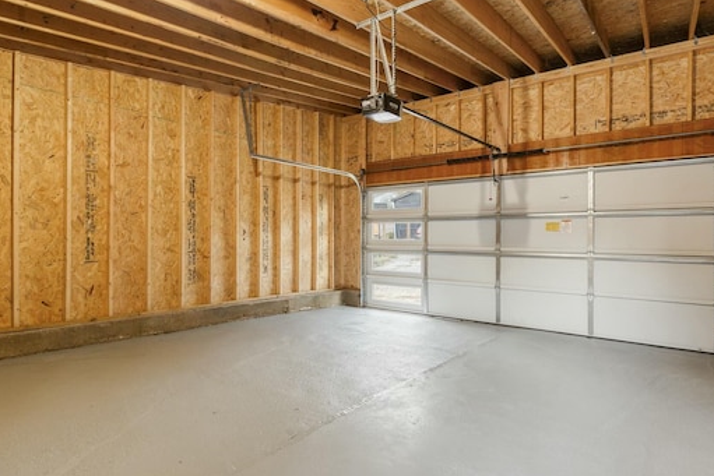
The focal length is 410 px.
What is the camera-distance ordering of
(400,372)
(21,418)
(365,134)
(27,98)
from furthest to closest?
1. (365,134)
2. (27,98)
3. (400,372)
4. (21,418)

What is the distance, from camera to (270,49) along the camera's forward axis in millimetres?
4861

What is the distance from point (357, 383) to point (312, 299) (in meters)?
3.69

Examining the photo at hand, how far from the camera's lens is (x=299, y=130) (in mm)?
7069

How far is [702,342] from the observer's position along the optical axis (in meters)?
4.47

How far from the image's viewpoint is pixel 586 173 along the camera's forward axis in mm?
5245

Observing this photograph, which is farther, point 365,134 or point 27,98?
point 365,134

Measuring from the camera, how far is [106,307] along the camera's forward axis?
17.1 ft

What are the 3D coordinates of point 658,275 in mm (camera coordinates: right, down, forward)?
(3539, 444, 4749)

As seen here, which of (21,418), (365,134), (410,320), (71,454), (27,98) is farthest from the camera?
(365,134)

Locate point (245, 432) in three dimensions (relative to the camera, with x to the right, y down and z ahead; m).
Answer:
(-0.73, 1.27, 2.71)

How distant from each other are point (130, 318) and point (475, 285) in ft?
15.5

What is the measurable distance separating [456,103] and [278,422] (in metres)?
5.32

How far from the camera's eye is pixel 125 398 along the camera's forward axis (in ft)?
10.8

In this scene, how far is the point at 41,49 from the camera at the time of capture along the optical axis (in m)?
4.63

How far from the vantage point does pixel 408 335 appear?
5317 millimetres

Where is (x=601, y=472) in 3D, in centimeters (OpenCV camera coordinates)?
(134, 128, 221)

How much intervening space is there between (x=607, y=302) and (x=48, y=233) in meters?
6.74

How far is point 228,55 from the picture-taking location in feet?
16.2

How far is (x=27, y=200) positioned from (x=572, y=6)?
627cm

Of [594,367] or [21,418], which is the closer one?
[21,418]

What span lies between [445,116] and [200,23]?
3.77 meters
